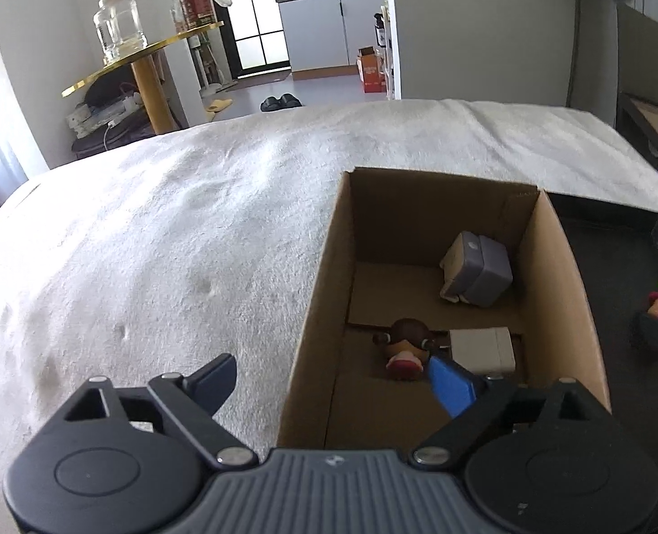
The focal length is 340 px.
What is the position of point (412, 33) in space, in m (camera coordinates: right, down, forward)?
(0.357, -1.015, 1.160)

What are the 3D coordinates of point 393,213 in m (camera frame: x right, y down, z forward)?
(0.049, -0.040, 0.246)

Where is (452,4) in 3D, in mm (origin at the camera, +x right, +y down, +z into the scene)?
(516, -1121, 1026)

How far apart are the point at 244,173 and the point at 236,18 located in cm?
292.5

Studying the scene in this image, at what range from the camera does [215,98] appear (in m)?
2.448

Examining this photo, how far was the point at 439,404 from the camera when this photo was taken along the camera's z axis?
0.635ft

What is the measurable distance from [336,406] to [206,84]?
324.4 cm

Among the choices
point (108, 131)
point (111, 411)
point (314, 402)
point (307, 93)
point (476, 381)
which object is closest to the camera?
point (111, 411)

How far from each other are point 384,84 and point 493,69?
798 mm

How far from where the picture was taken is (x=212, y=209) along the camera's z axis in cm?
41.6

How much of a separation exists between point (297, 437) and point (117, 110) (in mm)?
1597

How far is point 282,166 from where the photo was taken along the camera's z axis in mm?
479

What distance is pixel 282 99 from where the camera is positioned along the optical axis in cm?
187.3

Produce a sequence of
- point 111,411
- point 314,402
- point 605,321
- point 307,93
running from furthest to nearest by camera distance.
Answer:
point 307,93, point 605,321, point 314,402, point 111,411

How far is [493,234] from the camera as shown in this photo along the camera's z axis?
0.783 feet

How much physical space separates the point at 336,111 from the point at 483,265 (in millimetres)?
516

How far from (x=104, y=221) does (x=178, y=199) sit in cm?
14.6

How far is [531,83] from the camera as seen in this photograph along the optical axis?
3.980 ft

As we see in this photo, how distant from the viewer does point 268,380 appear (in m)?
0.231

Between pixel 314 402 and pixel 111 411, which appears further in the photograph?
pixel 314 402

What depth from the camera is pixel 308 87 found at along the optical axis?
2212 millimetres

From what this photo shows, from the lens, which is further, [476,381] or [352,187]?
[352,187]

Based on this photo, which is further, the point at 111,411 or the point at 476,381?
the point at 476,381
